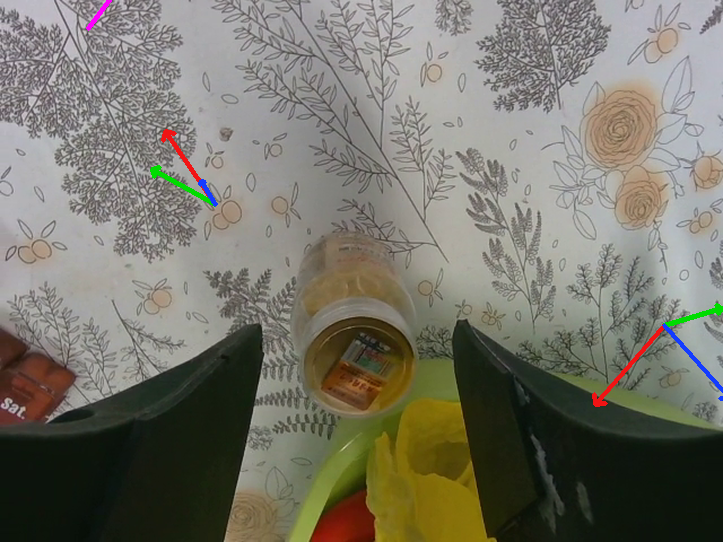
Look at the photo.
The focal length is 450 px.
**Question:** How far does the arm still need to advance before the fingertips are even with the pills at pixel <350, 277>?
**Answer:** The pills at pixel <350, 277> is 25mm ahead.

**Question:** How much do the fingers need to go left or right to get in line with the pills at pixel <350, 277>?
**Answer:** 3mm left.

